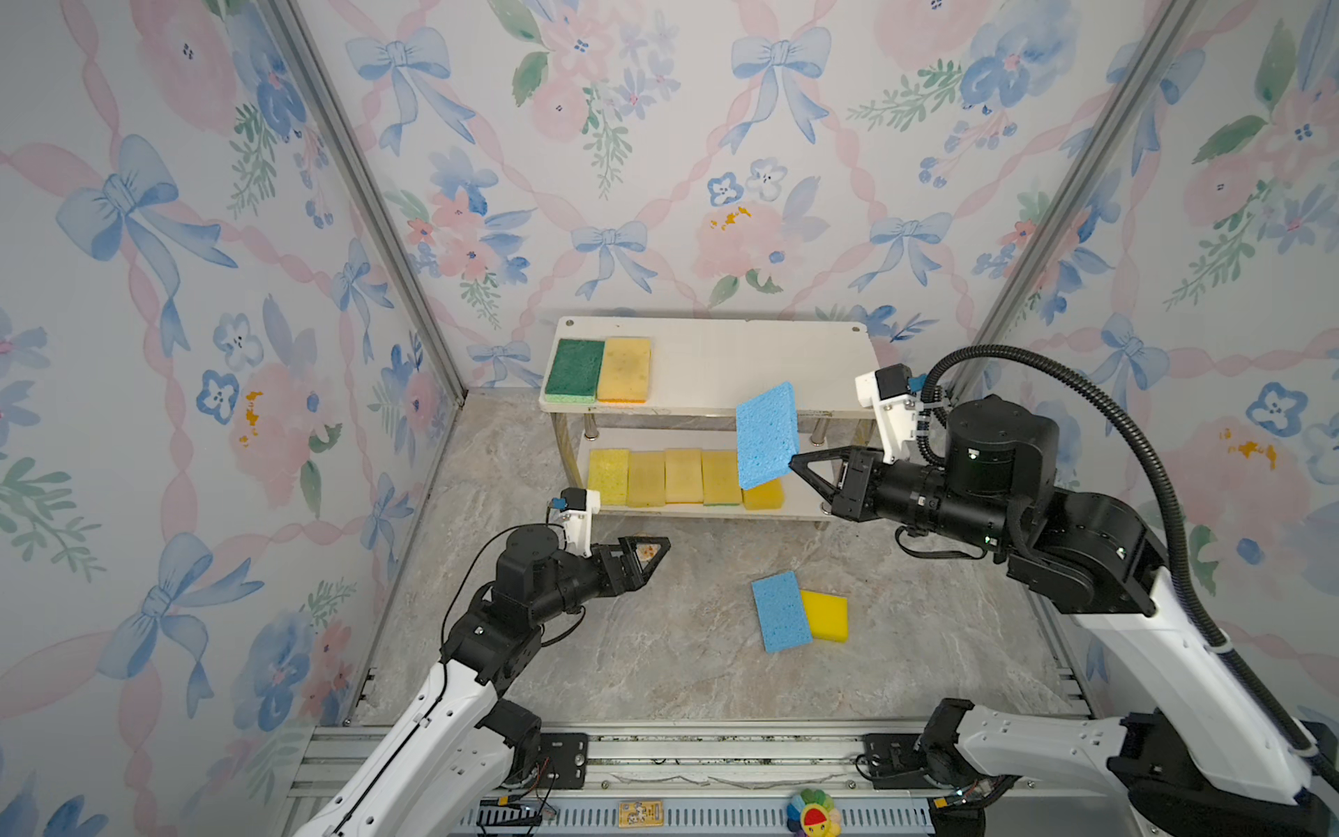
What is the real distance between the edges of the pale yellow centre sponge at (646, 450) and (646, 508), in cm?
11.9
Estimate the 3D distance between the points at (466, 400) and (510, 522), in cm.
38.5
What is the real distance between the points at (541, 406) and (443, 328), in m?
0.534
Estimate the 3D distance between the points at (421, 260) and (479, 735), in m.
0.840
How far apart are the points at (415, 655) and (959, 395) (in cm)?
125.8
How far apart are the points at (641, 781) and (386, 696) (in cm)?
42.0
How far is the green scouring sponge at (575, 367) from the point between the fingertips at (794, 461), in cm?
35.6
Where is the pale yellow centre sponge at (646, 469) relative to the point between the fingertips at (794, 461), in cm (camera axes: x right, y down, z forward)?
-18.5, 2.7, 43.2
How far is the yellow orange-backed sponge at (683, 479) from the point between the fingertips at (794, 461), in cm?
43.3
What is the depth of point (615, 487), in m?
0.967
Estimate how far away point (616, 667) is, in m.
0.844
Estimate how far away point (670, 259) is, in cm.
101.9
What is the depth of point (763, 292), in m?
1.071
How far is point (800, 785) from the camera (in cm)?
74.0
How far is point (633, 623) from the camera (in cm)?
89.0
